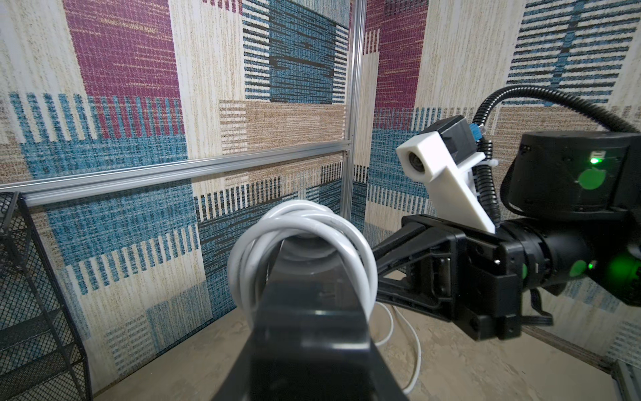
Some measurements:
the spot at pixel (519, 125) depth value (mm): 524
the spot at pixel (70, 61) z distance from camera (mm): 301
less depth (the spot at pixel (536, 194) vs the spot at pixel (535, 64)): spot at pixel (536, 194)
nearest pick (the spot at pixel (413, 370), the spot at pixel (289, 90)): spot at pixel (413, 370)
